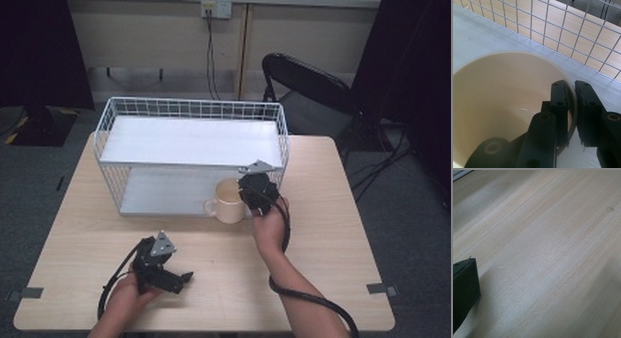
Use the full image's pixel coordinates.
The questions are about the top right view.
At what distance from the camera does pixel (500, 112) appear?
17.5 cm
Of pixel (583, 107) and pixel (491, 46), which one is farther from the camera?
Pixel (491, 46)
Give me the depth of pixel (614, 80).
22.0 cm
Range to pixel (606, 40)?
29.5 cm
Give an estimate of the distance between pixel (575, 117) and pixel (539, 21).
26.5 cm
What's the distance from my viewpoint to pixel (575, 117)?
8.4 cm
